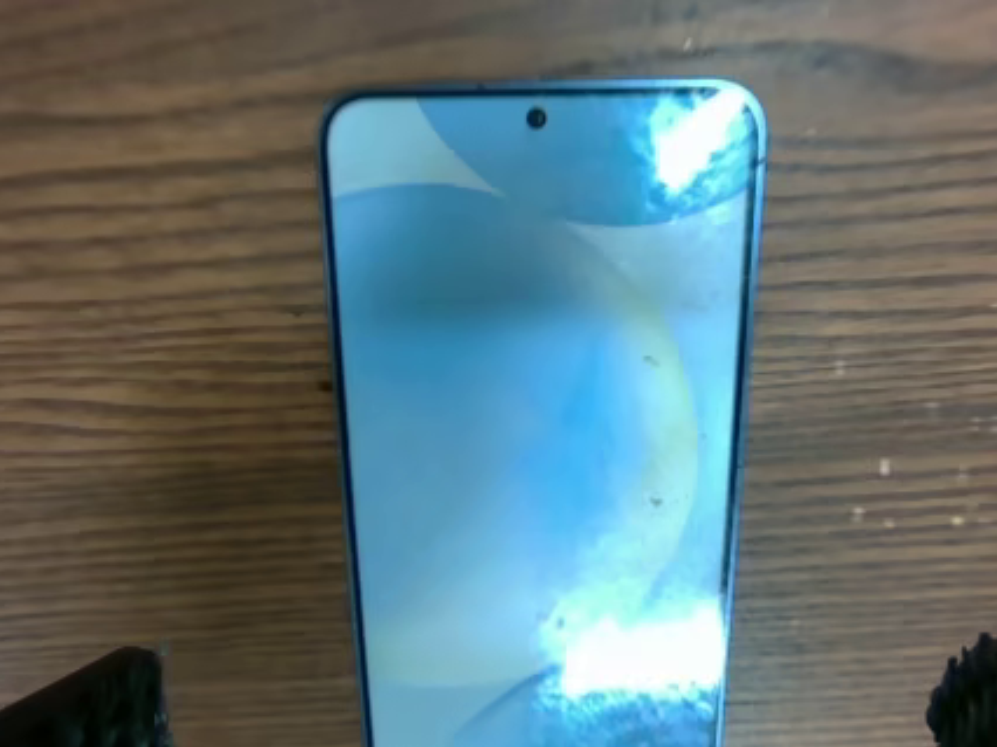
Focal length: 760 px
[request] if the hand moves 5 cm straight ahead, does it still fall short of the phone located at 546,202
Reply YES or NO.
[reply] YES
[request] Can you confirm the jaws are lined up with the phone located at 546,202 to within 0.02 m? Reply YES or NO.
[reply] NO
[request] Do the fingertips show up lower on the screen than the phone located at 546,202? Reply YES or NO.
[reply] YES
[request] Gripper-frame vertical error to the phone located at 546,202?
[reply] up: 4.9 cm
